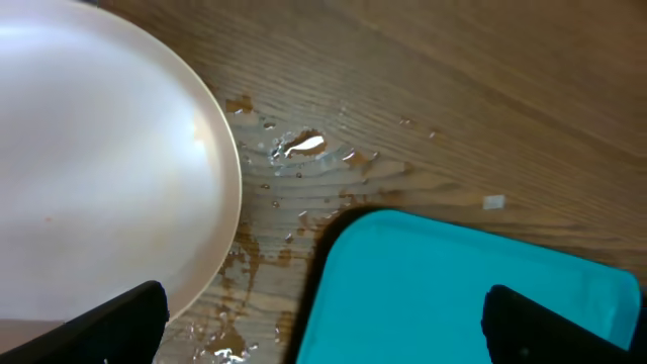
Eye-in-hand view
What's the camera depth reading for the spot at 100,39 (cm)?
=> 17.5 cm
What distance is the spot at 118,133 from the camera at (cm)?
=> 18.9 cm
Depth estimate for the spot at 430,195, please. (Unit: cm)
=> 28.1 cm
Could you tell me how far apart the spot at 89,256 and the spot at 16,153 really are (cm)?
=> 6.7 cm
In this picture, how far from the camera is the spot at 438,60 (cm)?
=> 26.8 cm
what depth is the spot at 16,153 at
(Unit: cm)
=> 17.4 cm
